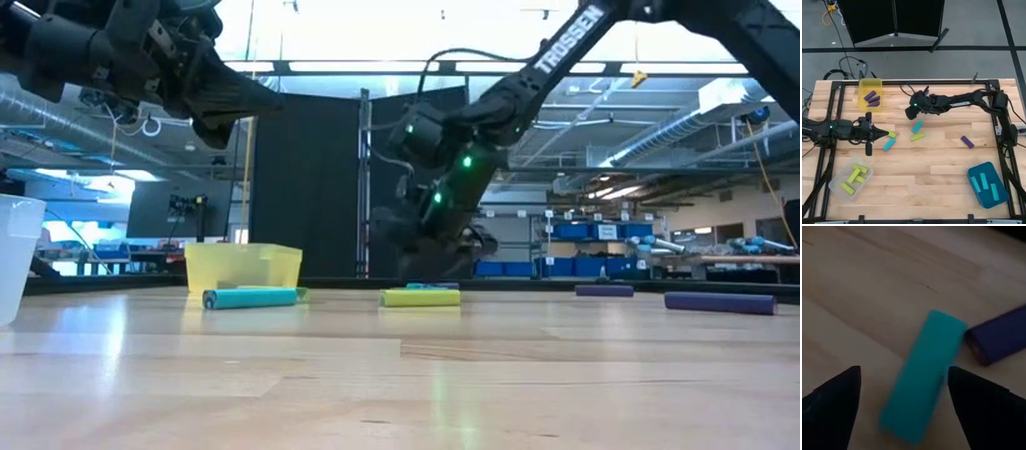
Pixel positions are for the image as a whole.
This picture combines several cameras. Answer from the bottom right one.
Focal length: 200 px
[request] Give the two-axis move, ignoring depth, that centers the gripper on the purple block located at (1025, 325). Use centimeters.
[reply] 7.5 centimeters right and 2.1 centimeters up in the gripper frame.
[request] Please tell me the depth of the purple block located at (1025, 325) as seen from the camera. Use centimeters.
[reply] It's roughly 12.3 centimeters from the lens.
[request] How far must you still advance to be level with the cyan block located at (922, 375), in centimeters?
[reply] Around 0.7 centimeters forward.
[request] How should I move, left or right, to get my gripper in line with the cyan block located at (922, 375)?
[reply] Confirmed: right.
